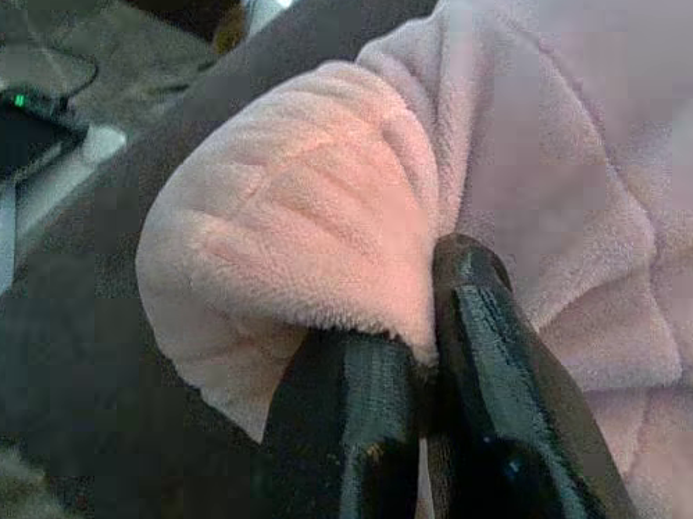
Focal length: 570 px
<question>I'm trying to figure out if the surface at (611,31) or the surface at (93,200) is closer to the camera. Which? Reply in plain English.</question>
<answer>Of the surface at (611,31) and the surface at (93,200), the shallower in depth is the surface at (611,31).</answer>
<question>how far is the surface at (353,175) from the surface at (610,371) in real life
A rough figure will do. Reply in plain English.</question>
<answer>The vector from the surface at (610,371) to the surface at (353,175) has a length of 0.05 metres.</answer>
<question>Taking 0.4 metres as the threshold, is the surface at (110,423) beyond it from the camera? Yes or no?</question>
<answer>no</answer>
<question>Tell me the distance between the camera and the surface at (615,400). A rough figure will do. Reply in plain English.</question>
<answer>Seen from the camera, the surface at (615,400) lies at a depth of 0.09 metres.</answer>
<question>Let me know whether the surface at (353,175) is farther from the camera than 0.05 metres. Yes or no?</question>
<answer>yes</answer>
